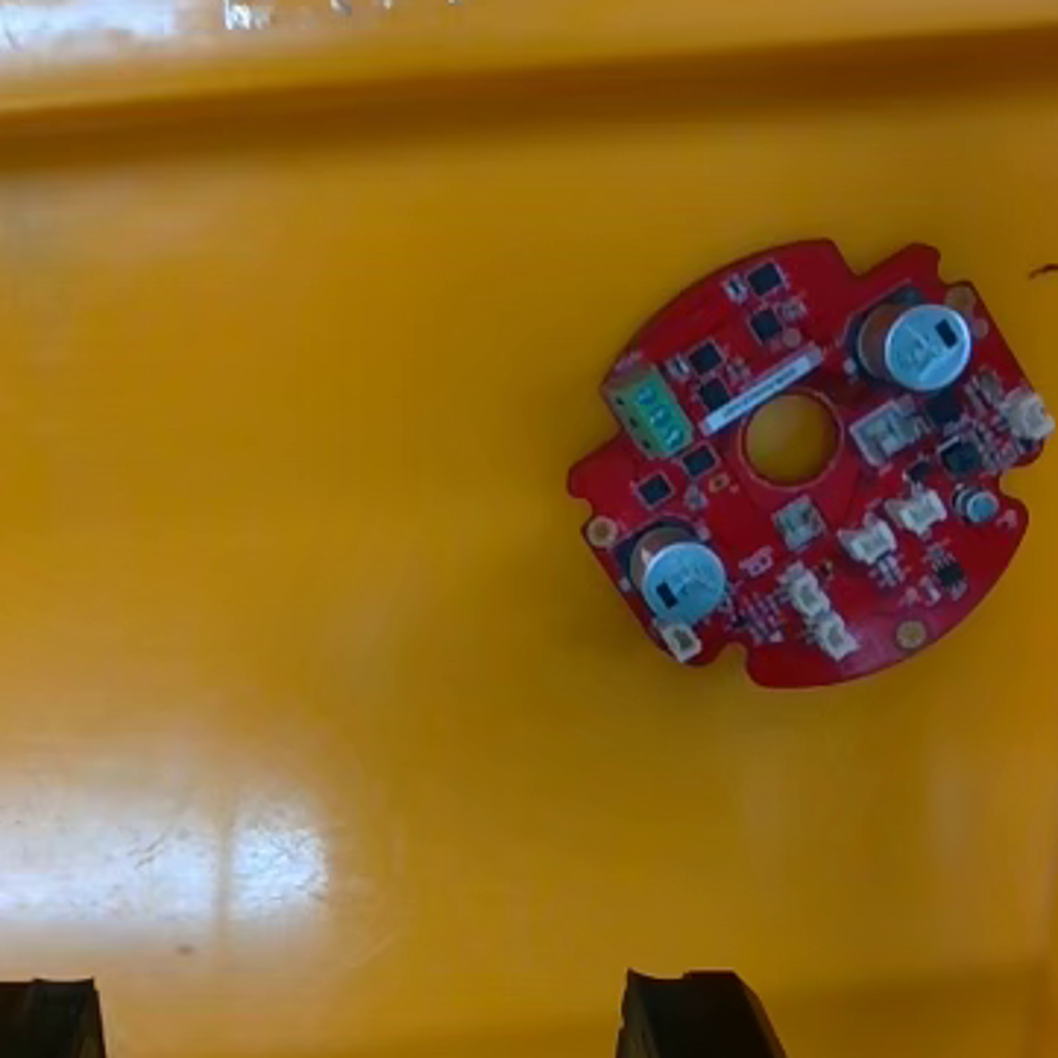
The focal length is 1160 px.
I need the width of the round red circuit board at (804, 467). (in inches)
3.6 inches

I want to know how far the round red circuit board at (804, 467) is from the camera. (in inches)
9.4 inches

